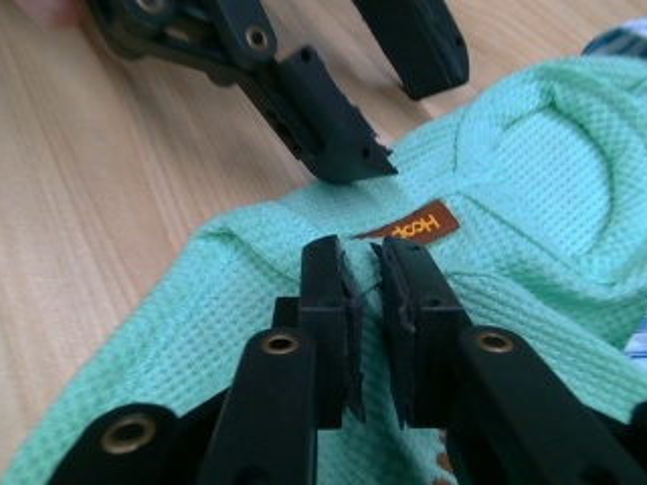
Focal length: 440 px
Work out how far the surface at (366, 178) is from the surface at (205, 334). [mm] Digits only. 58
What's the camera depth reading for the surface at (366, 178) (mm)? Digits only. 118
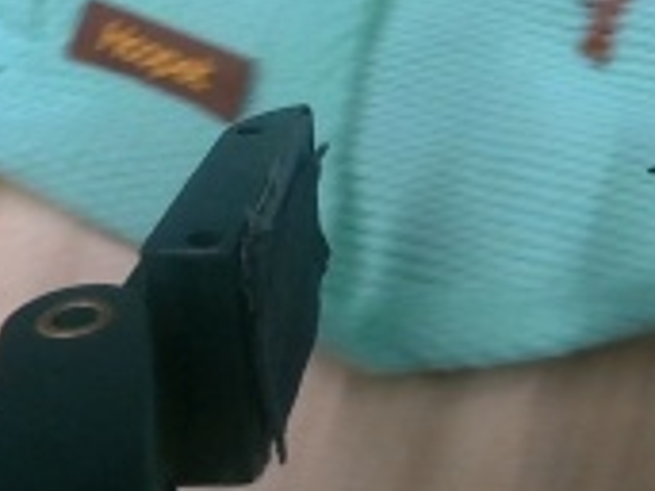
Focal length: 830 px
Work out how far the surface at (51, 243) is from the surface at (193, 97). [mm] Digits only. 29
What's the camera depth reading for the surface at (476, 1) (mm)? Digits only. 122
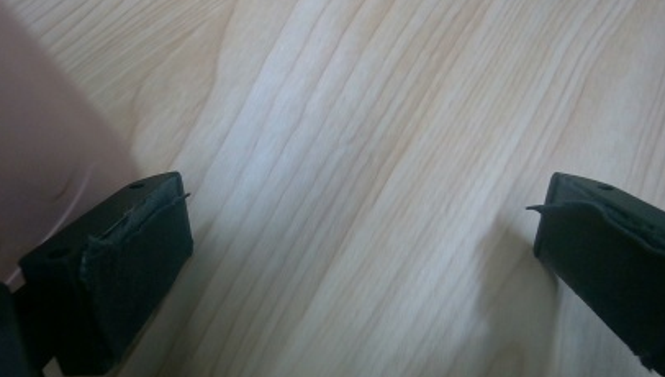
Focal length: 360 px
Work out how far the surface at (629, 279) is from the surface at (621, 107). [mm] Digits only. 79
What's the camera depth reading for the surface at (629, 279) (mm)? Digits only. 62
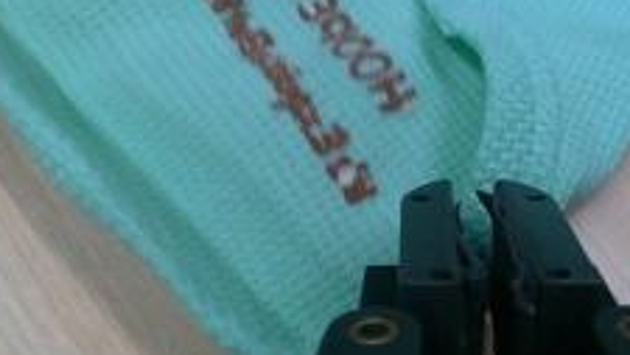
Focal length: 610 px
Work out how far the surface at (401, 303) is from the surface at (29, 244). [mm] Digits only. 84
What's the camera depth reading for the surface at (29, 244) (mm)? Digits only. 127
